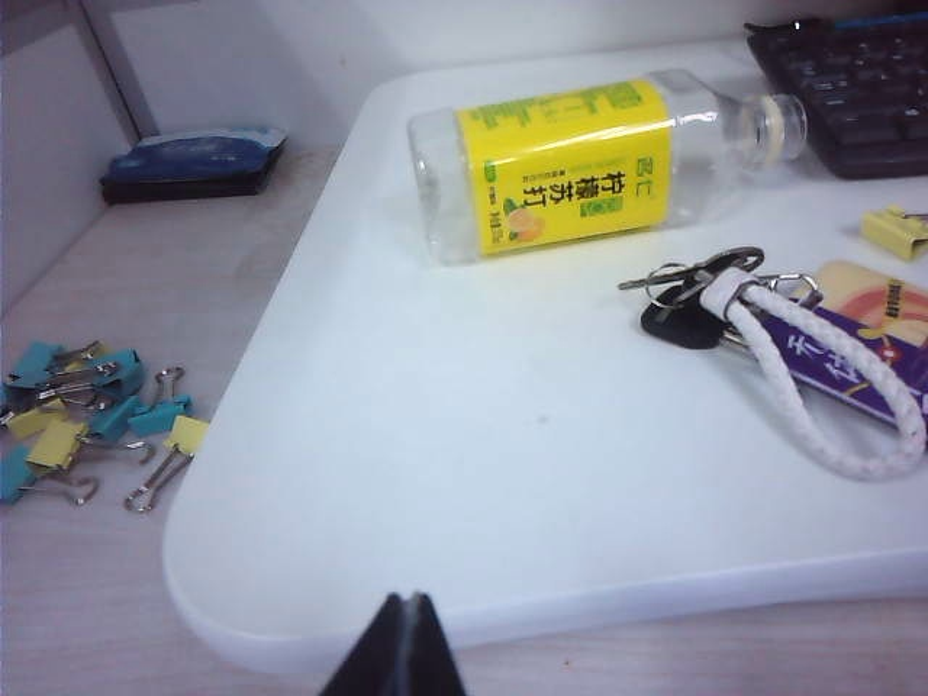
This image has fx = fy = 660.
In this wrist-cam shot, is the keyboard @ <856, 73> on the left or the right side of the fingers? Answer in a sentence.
In this image, the keyboard @ <856, 73> sits on the gripper's right.
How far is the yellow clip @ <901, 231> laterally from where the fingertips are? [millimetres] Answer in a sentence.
The off-center distance of the yellow clip @ <901, 231> from the gripper centerline is 176 millimetres to the right.
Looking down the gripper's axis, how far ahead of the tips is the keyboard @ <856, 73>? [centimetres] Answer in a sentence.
The keyboard @ <856, 73> lies ahead of the gripper tips, along the gripper axis, by 31.2 centimetres.
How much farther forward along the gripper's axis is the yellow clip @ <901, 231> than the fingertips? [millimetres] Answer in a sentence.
Along the gripper's pointing direction, the yellow clip @ <901, 231> lies ahead of the fingertips by 189 millimetres.
